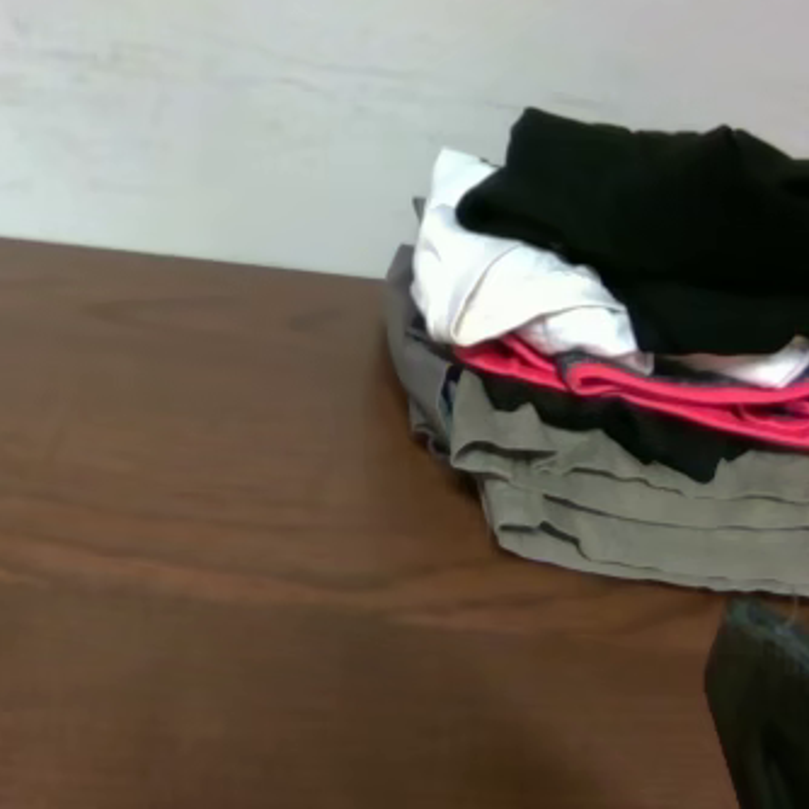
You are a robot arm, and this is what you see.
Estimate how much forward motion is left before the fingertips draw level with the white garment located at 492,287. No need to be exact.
Approx. 280 mm.

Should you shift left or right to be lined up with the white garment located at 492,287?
Right, judging by the image.

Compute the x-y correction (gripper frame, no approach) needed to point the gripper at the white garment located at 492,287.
Move the gripper 78 mm to the right and 47 mm down.

